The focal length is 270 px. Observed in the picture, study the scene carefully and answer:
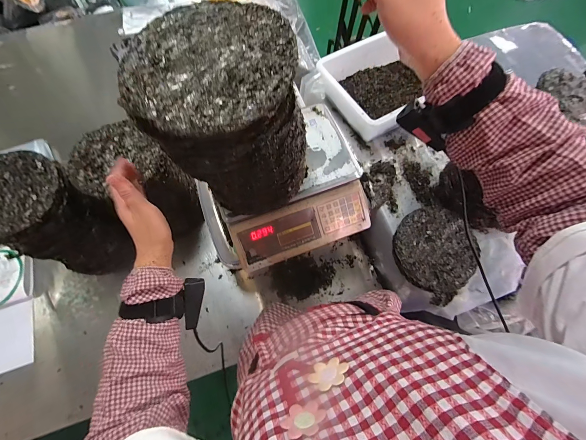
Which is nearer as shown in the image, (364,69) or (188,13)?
(188,13)

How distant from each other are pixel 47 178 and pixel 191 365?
542 mm

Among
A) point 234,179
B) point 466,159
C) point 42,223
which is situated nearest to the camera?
point 466,159

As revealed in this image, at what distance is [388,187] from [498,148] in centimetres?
44.5

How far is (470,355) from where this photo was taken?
0.837 feet

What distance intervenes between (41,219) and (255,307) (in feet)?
1.725

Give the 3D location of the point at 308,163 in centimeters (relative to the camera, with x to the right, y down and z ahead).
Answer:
(3.6, -12.9, 61.5)

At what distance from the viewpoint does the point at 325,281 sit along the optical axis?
79.5 cm

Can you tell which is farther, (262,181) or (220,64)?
(262,181)

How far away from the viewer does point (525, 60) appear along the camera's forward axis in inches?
40.49

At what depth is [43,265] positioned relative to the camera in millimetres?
784

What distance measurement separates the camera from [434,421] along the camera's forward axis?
0.667 ft

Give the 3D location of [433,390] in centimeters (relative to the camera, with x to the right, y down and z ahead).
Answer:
(11.5, 13.9, 22.2)

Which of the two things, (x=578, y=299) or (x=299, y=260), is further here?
(x=299, y=260)

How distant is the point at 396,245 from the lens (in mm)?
668

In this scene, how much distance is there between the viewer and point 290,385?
282 mm

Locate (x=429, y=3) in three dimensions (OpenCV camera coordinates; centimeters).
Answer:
(12.4, -19.7, 24.7)

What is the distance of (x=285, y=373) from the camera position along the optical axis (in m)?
0.303

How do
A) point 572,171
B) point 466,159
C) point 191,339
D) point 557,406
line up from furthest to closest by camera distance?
point 191,339
point 466,159
point 572,171
point 557,406

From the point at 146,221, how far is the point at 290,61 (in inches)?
10.59

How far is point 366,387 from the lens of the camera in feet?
0.819

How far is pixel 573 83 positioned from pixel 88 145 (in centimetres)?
98.6

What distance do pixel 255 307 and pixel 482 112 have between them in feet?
2.232
